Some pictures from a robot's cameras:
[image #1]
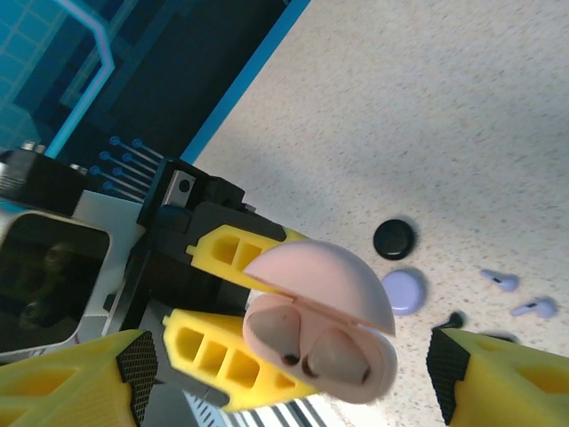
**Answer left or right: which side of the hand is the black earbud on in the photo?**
right

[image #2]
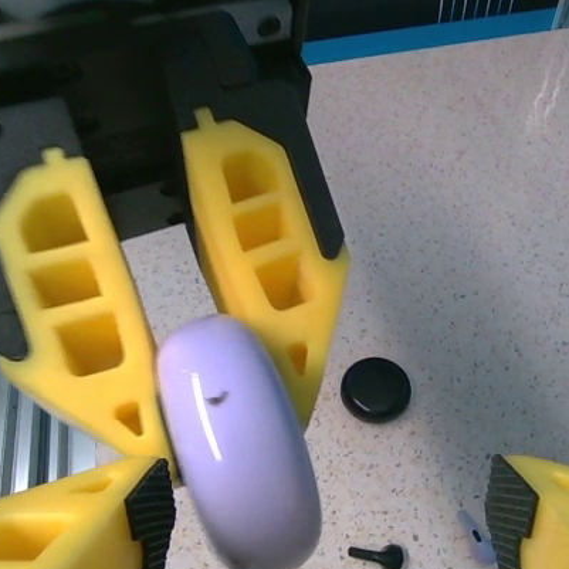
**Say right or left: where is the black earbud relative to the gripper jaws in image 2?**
right

